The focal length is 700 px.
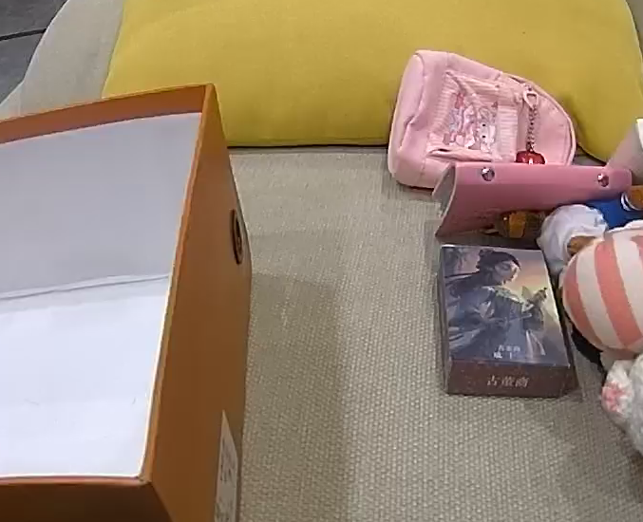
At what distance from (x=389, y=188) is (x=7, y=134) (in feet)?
0.802

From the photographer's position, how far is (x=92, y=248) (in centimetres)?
38.6

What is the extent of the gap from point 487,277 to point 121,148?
19.9 centimetres

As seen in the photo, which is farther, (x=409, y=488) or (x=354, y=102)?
(x=354, y=102)

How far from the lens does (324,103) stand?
1.657 feet

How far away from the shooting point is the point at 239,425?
1.011 ft

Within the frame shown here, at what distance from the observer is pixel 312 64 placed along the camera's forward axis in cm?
49.9

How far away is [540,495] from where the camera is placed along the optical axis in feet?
0.933

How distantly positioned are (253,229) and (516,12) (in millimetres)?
261

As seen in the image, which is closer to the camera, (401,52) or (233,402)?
(233,402)

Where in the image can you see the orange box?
(193,364)

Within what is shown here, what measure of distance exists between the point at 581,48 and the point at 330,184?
22.1 cm

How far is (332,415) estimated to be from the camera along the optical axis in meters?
0.325

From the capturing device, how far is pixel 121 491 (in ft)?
0.574

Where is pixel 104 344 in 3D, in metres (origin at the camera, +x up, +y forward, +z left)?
(-0.042, 0.367, 0.116)

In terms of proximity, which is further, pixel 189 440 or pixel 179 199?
pixel 179 199

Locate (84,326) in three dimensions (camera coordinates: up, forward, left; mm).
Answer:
(-33, 379, 132)

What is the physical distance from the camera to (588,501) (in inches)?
11.04
